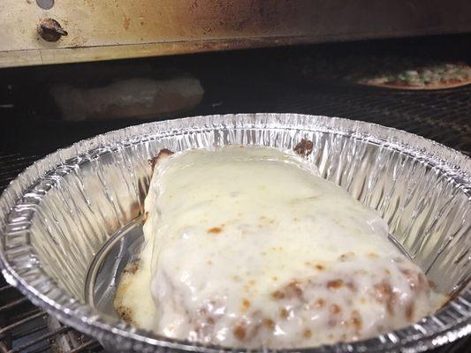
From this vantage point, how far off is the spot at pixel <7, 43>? 53.2 cm
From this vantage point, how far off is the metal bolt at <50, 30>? 54.0 cm
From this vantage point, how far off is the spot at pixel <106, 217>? 54.4 cm
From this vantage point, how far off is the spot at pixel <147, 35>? 58.6 cm
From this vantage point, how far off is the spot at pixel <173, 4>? 59.2 cm
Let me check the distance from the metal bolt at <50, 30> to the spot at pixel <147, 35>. 8.3 cm
